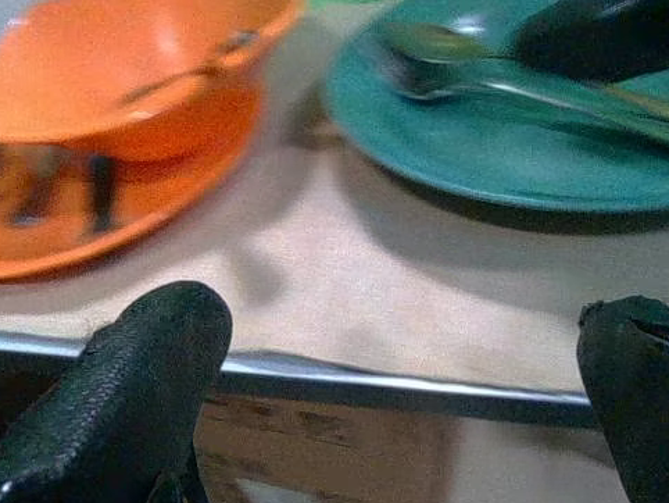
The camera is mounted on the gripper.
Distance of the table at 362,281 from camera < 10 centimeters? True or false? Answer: False
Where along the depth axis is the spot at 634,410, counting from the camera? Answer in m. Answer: 0.079 meters
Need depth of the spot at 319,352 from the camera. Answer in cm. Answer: 19.1 centimeters
